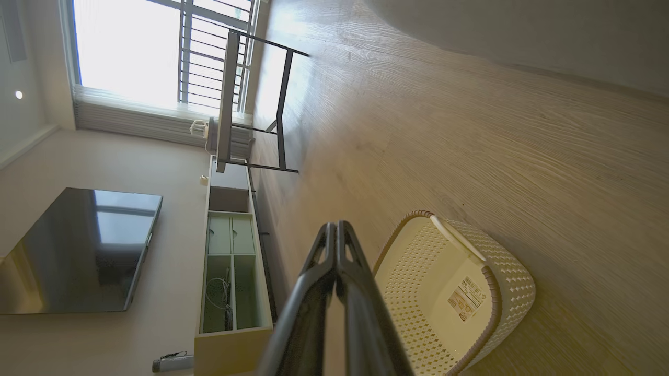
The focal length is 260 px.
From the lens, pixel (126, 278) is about 5 feet away.
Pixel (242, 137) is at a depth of 11 feet.
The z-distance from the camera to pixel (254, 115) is 11 feet.
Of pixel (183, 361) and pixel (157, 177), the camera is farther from pixel (157, 177).
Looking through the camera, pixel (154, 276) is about 6 feet away.
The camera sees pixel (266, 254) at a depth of 7 feet.
